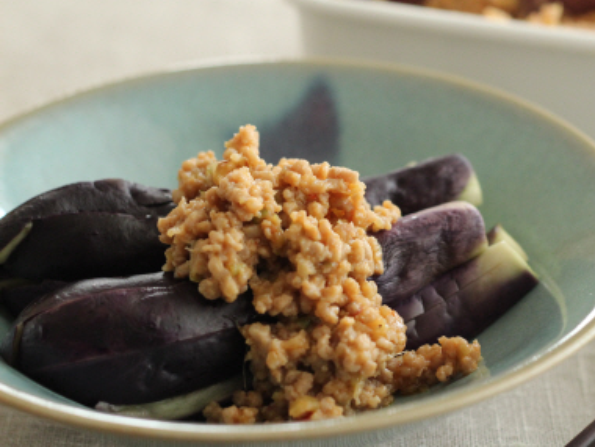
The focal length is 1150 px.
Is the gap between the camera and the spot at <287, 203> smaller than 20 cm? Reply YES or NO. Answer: NO
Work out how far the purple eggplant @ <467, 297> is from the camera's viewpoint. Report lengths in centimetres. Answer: 35.5
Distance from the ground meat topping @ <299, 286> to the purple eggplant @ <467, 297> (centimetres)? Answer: 6.3
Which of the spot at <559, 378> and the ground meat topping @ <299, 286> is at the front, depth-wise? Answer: ground meat topping @ <299, 286>
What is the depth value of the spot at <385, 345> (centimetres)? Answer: 31.8
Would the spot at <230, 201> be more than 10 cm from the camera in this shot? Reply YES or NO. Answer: YES
